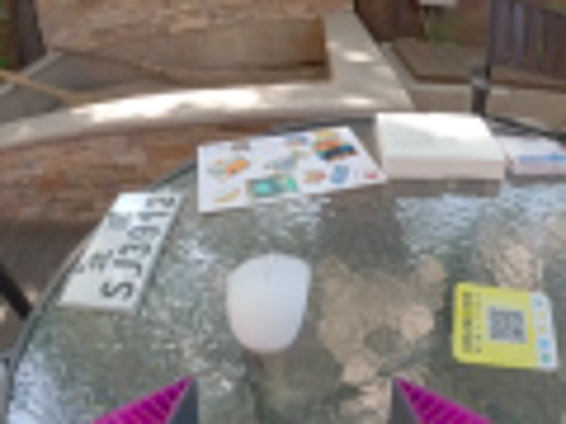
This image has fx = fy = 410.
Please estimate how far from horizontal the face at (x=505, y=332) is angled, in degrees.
0
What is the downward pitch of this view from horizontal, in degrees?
37
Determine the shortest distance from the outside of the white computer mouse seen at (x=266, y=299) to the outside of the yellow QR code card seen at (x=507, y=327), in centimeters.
11.8
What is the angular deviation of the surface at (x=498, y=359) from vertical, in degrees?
90
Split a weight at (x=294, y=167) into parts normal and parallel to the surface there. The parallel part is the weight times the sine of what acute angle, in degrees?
2
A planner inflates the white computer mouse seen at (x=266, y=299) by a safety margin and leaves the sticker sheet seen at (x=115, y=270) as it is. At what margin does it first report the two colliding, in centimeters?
8.6
